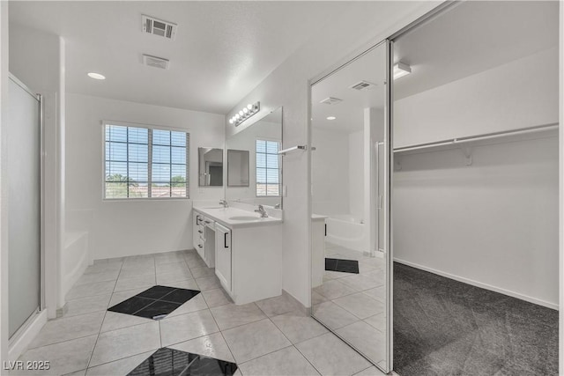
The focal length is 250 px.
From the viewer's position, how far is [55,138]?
7.38 ft

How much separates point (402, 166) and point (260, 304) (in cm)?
253

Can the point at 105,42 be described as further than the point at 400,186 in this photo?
No

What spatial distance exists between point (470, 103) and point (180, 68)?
10.8 feet

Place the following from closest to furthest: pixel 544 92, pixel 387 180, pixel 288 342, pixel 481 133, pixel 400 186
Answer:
1. pixel 387 180
2. pixel 288 342
3. pixel 544 92
4. pixel 481 133
5. pixel 400 186

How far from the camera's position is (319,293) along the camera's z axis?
2.30 metres

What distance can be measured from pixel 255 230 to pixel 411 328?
1.63 m

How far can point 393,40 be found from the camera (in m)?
1.61

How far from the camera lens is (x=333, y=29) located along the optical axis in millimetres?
2018

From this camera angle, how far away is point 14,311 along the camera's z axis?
1.75 m

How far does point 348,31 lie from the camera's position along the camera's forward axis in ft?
6.15

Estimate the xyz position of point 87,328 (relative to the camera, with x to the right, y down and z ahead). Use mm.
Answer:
(-1620, 1168, 2084)

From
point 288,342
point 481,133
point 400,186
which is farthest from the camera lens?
point 400,186

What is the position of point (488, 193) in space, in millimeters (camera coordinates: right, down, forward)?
(2279, 58, 2756)

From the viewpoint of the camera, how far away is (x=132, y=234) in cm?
412

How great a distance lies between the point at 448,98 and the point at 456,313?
2231 mm

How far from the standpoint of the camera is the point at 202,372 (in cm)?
158

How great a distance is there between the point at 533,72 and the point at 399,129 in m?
1.23

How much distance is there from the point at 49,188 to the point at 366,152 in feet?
8.92

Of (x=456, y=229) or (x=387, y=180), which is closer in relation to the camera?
(x=387, y=180)

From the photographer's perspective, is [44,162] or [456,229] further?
[456,229]

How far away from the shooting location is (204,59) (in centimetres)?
270

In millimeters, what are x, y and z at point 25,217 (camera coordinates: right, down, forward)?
(-1983, 231, 1930)
